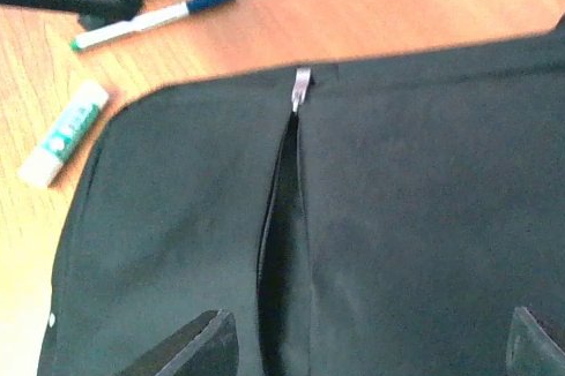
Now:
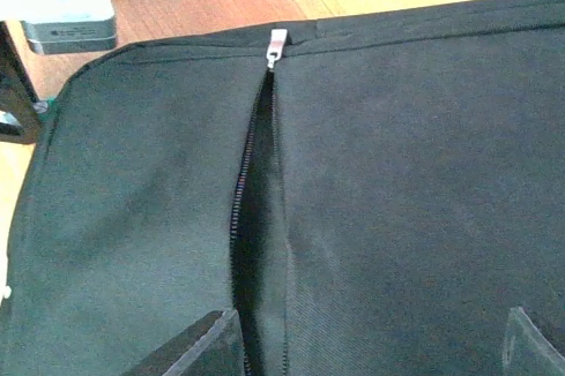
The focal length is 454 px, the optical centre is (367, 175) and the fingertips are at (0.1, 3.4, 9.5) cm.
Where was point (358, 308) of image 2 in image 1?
[376, 346]
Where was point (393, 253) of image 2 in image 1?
[410, 293]
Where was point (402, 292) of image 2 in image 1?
[418, 332]
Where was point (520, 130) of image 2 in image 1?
[532, 171]
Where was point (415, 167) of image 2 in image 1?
[432, 208]
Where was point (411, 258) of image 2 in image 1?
[428, 299]
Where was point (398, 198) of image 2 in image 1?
[415, 240]
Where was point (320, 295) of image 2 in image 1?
[341, 332]
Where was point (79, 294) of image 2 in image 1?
[118, 324]
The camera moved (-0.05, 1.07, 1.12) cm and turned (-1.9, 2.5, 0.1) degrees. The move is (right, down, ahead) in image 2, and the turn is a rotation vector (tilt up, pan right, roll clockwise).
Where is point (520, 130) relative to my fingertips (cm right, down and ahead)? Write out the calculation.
Match in image 1: (532, 171)
Lens distortion: small
Without the rotation = (532, 171) rotated by (1.9, -2.5, -0.1) degrees = (510, 156)
Shift in y = 156 − 130 = 26 px
Pixels from centre = 156 − 175 = -19 px
Depth = (focal length × move down − pixels from centre × move ahead) / shift = (454 × 1.07 − (-19) × 1.12) / 26 = (485.78 − (-21.28)) / 26 = 507.06 / 26 = 19.5 cm
Right of the camera = (x − centre x) × depth / focal length = (520 − 367) × 19.5 / 454 = 6.6 cm
Down from the camera = (y − centre y) × depth / focal length = (130 − 175) × 19.5 / 454 = -1.9 cm
From the fingertips = (right, down, depth) − fingertips = (6.6, -1.9, 19.5) − (0.1, 3.4, 9.5) = (6.5, -5.3, 10.0) cm
Between the fingers? no
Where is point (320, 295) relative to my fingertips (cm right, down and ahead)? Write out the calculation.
Match in image 1: (341, 332)
Lens distortion: small
Without the rotation = (341, 332) rotated by (1.9, -2.5, -0.1) degrees = (322, 316)
Shift in y = 316 − 295 = 21 px
Pixels from centre = 316 − 175 = 141 px
Depth = (focal length × move down − pixels from centre × move ahead) / shift = (454 × 1.07 − 141 × 1.12) / 21 = (485.78 − 157.92) / 21 = 327.86 / 21 = 15.6 cm
Right of the camera = (x − centre x) × depth / focal length = (320 − 367) × 15.6 / 454 = -1.6 cm
Down from the camera = (y − centre y) × depth / focal length = (295 − 175) × 15.6 / 454 = 4.1 cm
From the fingertips = (right, down, depth) − fingertips = (-1.6, 4.1, 15.6) − (0.1, 3.4, 9.5) = (-1.7, 0.7, 6.1) cm
Between the fingers? no
